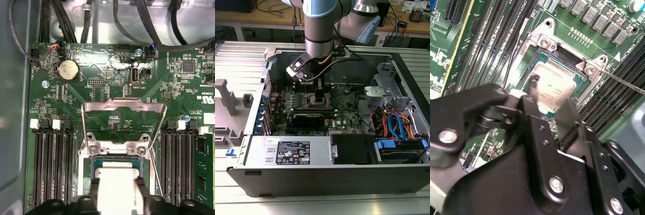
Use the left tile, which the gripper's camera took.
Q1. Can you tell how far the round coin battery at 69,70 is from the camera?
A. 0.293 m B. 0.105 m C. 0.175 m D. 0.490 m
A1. C

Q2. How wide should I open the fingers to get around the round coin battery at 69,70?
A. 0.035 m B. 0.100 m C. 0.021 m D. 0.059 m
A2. C

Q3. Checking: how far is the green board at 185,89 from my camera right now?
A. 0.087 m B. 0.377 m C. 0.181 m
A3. C

